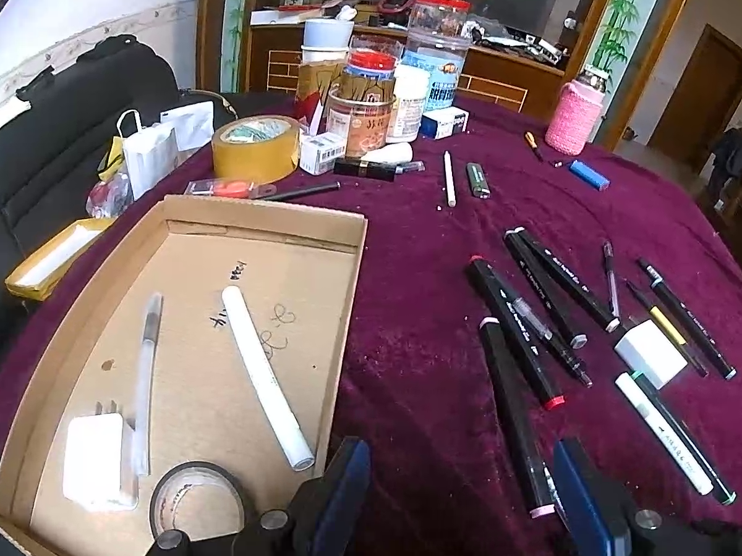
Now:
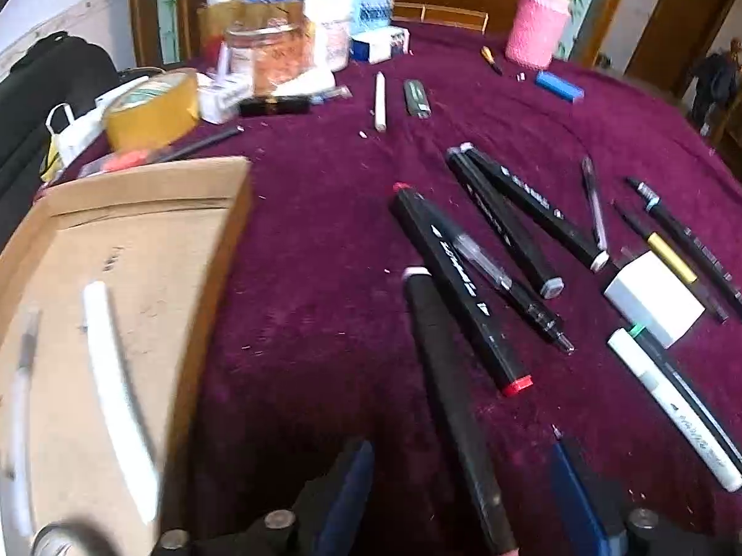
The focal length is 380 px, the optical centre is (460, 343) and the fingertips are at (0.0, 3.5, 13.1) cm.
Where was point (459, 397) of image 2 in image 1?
[519, 403]
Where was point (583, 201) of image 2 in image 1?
[603, 278]
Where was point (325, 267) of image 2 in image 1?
[420, 309]
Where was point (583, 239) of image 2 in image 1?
[602, 308]
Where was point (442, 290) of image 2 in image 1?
[506, 335]
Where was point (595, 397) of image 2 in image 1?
[605, 417]
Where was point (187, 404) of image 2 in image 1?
[333, 391]
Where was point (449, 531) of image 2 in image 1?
[507, 490]
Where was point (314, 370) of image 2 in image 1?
[416, 379]
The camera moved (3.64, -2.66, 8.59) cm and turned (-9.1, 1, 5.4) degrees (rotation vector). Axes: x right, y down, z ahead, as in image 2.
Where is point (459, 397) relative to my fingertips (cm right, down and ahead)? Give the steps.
Match in image 1: (519, 403)
Lens distortion: small
Without the rotation = (519, 403) rotated by (9.1, -1, -5.4) degrees = (514, 337)
Shift in y = 337 − 397 = -60 px
Pixels from centre = 337 − 343 = -6 px
Depth = (focal length × move down − pixels from centre × move ahead) / shift = (380 × (-2.66) − (-6) × 8.59) / (-60) = (-1010.8 − (-51.54)) / (-60) = -959.26 / (-60) = 16.0 cm
Right of the camera = (x − centre x) × depth / focal length = (459 − 460) × 16.0 / 380 = 0.0 cm
Down from the camera = (y − centre y) × depth / focal length = (397 − 343) × 16.0 / 380 = 2.3 cm
Offset = (right, down, depth) − fingertips = (0.0, 2.3, 16.0) − (0.0, 3.5, 13.1) = (0.0, -1.2, 2.9) cm
Between the fingers? no
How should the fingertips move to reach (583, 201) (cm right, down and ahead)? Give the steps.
Match in image 1: (603, 278)
Lens distortion: too large to triangulate
Depth ≈ 29.5 cm
Right of the camera ≈ 10.4 cm
Down from the camera ≈ -12.1 cm
Offset = (right, down, depth) − fingertips = (10.4, -12.1, 29.5) − (0.0, 3.5, 13.1) = (10.4, -15.6, 16.4) cm
Between the fingers? no
